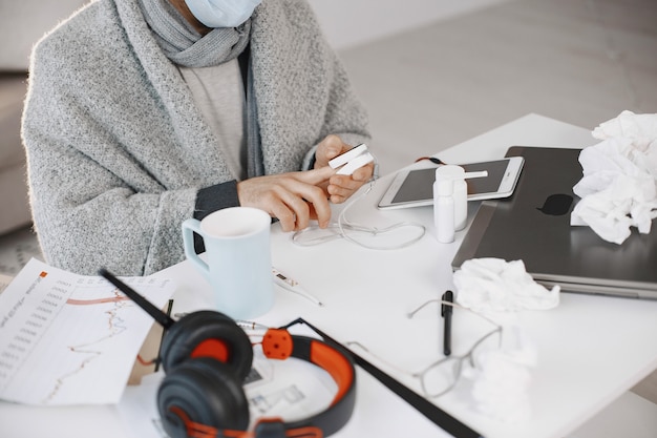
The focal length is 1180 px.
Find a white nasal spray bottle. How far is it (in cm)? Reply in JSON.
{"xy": [451, 201], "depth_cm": 147.3}
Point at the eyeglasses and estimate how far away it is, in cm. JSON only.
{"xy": [450, 363], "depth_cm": 125.7}
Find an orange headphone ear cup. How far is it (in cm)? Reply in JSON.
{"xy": [206, 333], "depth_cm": 117.8}
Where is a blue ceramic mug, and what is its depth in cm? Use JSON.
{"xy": [234, 258], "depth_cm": 131.5}
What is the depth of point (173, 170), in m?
1.71
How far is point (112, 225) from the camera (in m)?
1.58
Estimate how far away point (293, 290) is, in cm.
140.5
